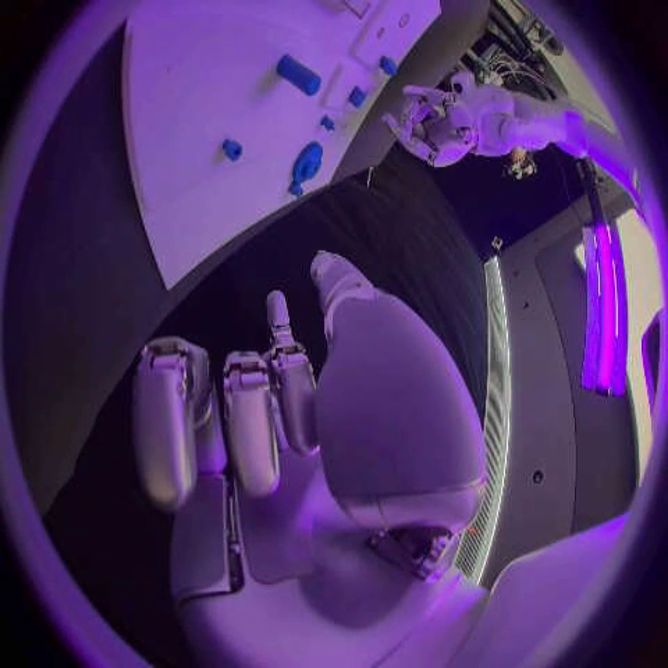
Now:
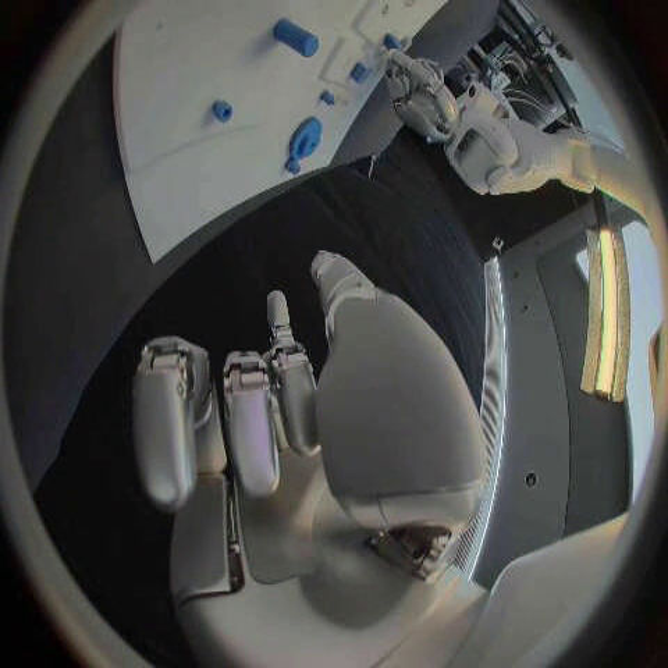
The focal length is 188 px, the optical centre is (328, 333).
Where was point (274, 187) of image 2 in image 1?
[279, 209]
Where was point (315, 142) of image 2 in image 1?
[316, 165]
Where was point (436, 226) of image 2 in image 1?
[435, 230]
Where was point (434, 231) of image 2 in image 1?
[433, 235]
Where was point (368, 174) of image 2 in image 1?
[366, 184]
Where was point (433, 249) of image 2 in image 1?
[433, 254]
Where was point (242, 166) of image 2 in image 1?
[250, 194]
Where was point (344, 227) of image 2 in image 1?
[345, 238]
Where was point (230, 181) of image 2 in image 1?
[239, 209]
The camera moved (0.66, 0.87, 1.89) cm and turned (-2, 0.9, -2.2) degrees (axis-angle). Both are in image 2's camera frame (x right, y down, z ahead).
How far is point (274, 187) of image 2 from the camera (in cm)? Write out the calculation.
Same point in image 1: (279, 209)
Lens distortion: too large to triangulate
Depth by eye ≈ 29.0 cm
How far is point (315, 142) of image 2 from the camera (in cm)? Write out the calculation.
Same point in image 1: (316, 165)
Lens distortion: too large to triangulate
Depth by eye ≈ 23.9 cm
